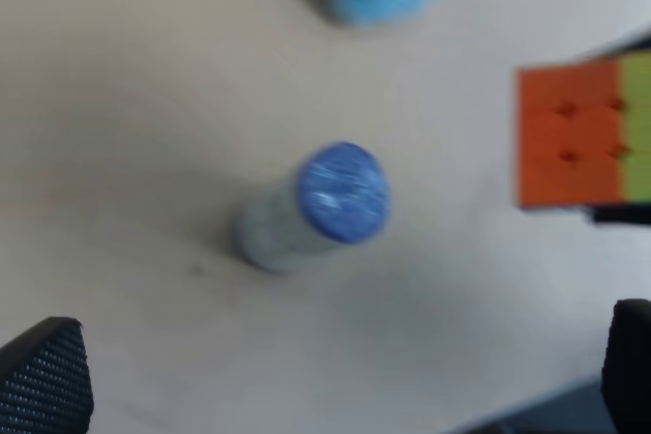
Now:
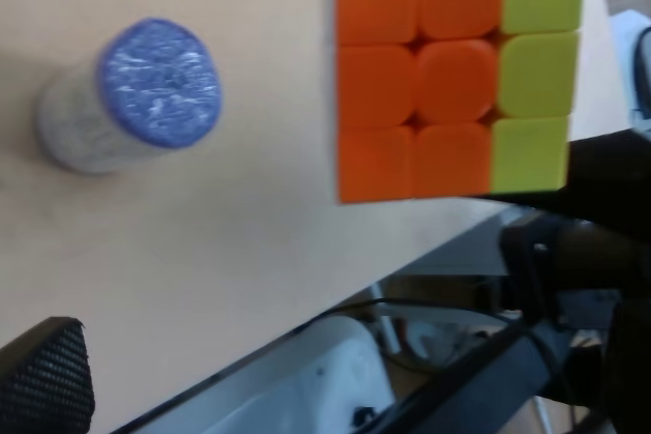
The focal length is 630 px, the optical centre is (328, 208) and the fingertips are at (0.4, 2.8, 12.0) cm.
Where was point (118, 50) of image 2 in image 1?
[315, 163]
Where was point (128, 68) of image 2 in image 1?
[321, 177]
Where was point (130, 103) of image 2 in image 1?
[319, 203]
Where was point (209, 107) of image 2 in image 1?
[378, 212]
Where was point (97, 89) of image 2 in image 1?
[294, 193]
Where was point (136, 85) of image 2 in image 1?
[325, 190]
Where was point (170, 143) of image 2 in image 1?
[344, 237]
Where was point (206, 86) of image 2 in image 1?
[377, 196]
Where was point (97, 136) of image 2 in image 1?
[286, 231]
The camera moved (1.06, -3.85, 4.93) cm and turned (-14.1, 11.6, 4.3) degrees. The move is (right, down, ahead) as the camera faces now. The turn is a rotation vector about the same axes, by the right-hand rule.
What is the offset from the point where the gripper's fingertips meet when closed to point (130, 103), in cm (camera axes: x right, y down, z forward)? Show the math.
Match in image 1: (319, 203)
Lens distortion: small
With the camera's turn undone = (319, 203) rotated by (14.1, -11.6, -4.3) degrees = (180, 48)
Parallax in y = 48 - 103 = -55 px
Pixels from centre = 48 - 208 = -160 px
Depth = (focal length * move down - pixels from centre * move ahead) / parallax = (630 * (-3.85) - (-160) * 4.93) / (-55) = (-2425.5 - (-788.8)) / (-55) = -1636.7 / (-55) = 29.8 cm
Right of the camera ~ -9.2 cm
Down from the camera ~ -4.9 cm
From the fingertips = (right, down, depth) - fingertips = (-9.2, -4.9, 29.8) - (0.4, 2.8, 12.0) = (-9.6, -7.7, 17.8) cm
Between the fingers? no
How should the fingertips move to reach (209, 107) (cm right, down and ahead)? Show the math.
Match in image 1: (378, 212)
Lens distortion: small
With the camera's turn undone = (378, 212) rotated by (14.1, -11.6, -4.3) degrees = (243, 54)
Parallax in y = 54 - 107 = -53 px
Pixels from centre = 54 - 208 = -154 px
Depth = (focal length * move down - pixels from centre * move ahead) / parallax = (630 * (-3.85) - (-154) * 4.93) / (-53) = (-2425.5 - (-759.22)) / (-53) = -1666.28 / (-53) = 31.4 cm
Right of the camera = (x - centre x) * depth / focal length = (209 - 328) * 31.4 / 630 = -5.9 cm
Down from the camera = (y - centre y) * depth / focal length = (107 - 208) * 31.4 / 630 = -5.0 cm
From the fingertips = (right, down, depth) - fingertips = (-5.9, -5.0, 31.4) - (0.4, 2.8, 12.0) = (-6.3, -7.8, 19.4) cm
Between the fingers? no
